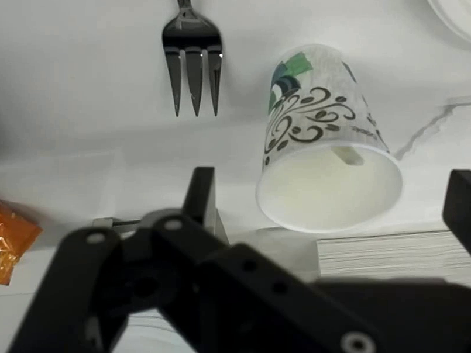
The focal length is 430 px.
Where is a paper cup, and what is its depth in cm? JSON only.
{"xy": [330, 181], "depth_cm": 26.9}
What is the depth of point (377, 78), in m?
0.34
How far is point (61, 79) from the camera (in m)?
0.34
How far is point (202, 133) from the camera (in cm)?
38.3
